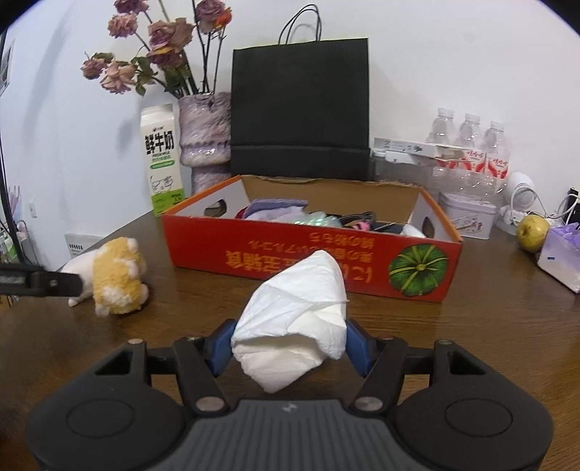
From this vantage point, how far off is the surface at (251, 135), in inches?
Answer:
Roughly 17.6 in from the viewpoint.
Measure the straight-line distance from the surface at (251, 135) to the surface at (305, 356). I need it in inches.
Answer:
Close to 17.0 in.
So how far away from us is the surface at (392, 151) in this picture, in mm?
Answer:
About 398 mm from the camera.
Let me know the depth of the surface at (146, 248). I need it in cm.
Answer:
Estimated at 37.3 cm.
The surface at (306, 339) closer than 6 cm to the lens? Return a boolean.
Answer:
False
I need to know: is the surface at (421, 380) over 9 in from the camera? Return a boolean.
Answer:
False
